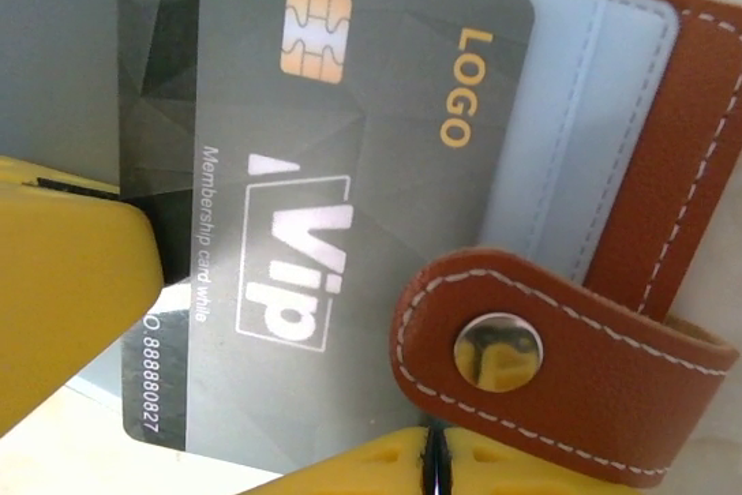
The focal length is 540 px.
length the strap at (625, 383) please
Reply in plain English.
Best guess, 0.038 metres.
Where along the depth axis is the strap at (625, 383), counting from the camera? Reply in plain English.
The depth is 0.062 metres.
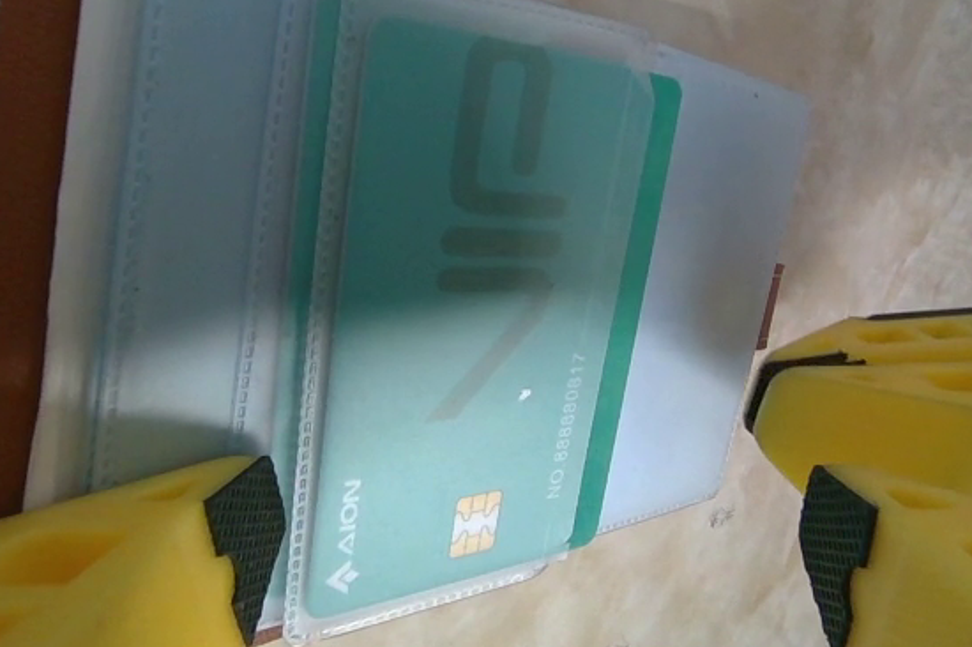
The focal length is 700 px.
length the teal credit card at (488, 266) please
Reply in plain English.
Best guess, 0.086 metres.
Where along the depth axis is the teal credit card at (488, 266), counting from the camera? Reply in plain English.
The depth is 0.103 metres.
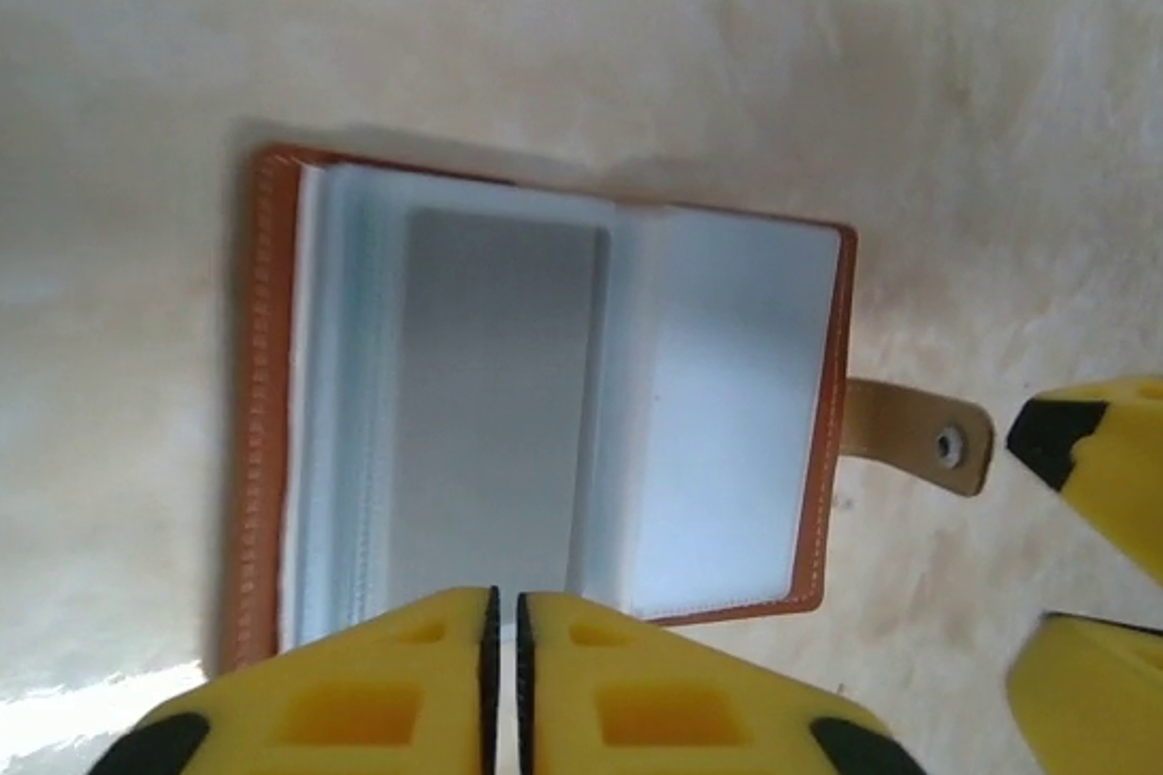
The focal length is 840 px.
Where along the depth axis is the leather strap at (936, 439), counting from the camera? Reply in plain English.
The depth is 0.196 metres.
